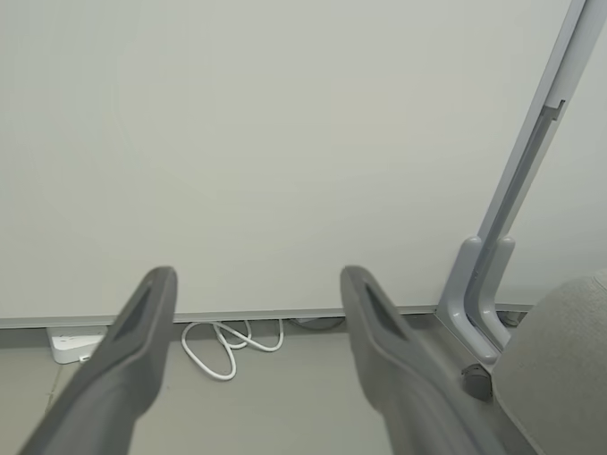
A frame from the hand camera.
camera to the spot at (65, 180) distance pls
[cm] About 58.1 cm.
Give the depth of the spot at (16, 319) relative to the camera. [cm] About 65.4 cm.
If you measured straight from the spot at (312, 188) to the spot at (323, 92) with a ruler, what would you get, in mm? About 145 mm.
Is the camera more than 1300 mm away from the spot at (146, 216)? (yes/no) No.
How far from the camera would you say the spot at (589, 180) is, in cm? About 85.0 cm.
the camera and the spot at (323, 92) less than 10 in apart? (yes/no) No.
